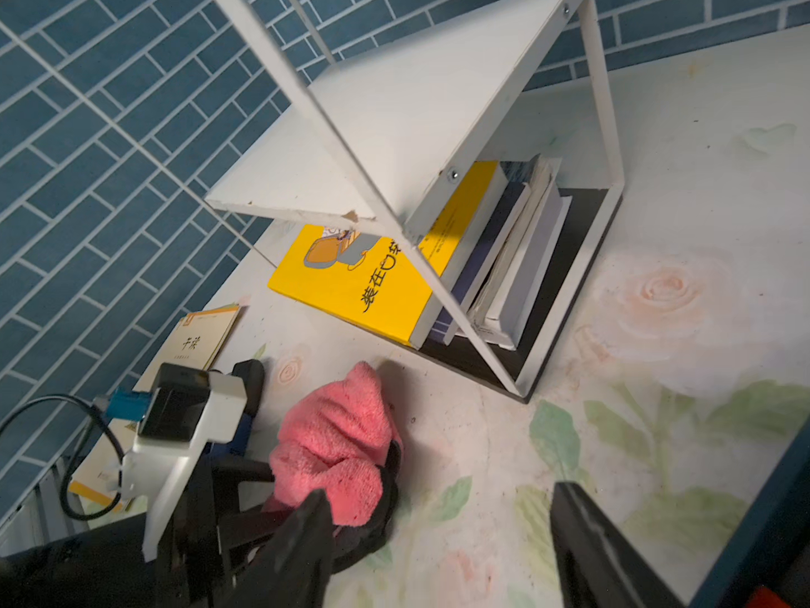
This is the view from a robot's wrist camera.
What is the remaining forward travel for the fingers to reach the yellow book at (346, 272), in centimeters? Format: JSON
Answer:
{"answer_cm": 22.4}
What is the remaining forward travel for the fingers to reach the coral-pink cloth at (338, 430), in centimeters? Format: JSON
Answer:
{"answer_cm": 13.9}
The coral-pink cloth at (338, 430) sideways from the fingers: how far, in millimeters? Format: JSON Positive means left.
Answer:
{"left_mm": 72}
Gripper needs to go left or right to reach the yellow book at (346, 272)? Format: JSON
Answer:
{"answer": "left"}
